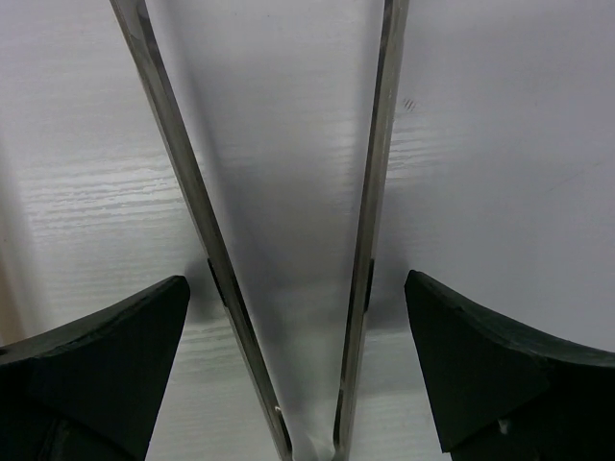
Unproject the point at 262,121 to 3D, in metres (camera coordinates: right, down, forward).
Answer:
(-0.017, -0.041, 0.141)

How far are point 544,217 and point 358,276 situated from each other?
78 millimetres

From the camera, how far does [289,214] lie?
149 mm

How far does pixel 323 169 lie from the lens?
145 millimetres

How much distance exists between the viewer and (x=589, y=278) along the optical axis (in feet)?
0.52

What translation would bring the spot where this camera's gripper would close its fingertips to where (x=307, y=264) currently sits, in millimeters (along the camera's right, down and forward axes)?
(4, -7, 4)

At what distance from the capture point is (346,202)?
0.15 metres

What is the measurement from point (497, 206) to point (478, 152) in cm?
2.3

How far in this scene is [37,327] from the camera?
0.508ft

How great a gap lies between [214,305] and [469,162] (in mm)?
116

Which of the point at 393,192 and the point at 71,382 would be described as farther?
the point at 393,192

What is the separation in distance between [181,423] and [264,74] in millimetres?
151

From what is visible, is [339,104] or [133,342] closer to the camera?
[133,342]

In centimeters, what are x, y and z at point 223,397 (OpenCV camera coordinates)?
(-3.8, 7.2, 16.5)

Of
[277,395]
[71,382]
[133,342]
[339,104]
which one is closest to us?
[71,382]

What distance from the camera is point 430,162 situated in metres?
0.15

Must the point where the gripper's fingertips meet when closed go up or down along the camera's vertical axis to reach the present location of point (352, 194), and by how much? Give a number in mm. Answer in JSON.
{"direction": "up", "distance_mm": 34}

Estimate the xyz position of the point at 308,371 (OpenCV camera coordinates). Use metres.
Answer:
(0.000, 0.060, 0.164)

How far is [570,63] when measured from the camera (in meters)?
0.14

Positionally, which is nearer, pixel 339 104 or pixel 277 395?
pixel 339 104

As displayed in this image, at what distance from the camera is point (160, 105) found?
0.453 feet

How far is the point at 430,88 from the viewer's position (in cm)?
14.0

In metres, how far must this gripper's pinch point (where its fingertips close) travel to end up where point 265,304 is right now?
0.02

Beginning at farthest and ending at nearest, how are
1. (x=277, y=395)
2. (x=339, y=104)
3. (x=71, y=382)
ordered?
1. (x=277, y=395)
2. (x=339, y=104)
3. (x=71, y=382)

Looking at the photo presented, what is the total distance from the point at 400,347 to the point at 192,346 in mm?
88

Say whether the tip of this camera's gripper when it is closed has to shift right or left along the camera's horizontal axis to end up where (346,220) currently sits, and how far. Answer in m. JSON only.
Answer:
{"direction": "right", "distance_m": 0.020}
